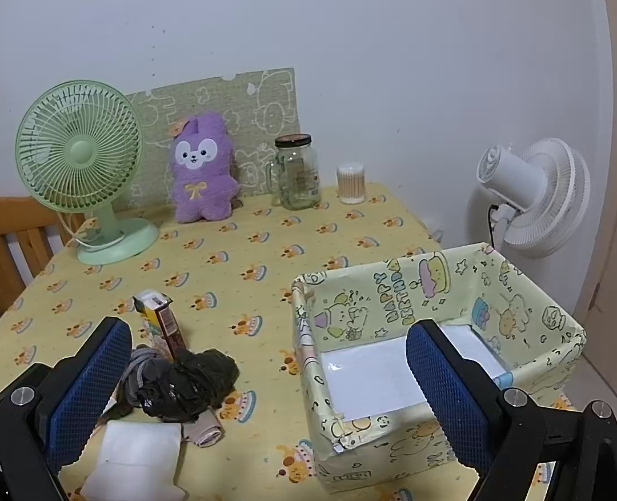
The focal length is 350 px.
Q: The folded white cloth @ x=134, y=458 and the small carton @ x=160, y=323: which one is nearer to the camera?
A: the folded white cloth
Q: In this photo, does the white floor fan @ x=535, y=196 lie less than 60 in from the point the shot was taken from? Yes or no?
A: yes
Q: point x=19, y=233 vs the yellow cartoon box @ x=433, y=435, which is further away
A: point x=19, y=233
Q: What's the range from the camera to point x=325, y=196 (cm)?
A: approximately 74.4 cm
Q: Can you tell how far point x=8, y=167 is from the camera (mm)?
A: approximately 643 mm
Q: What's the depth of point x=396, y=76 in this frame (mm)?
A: approximately 705 mm
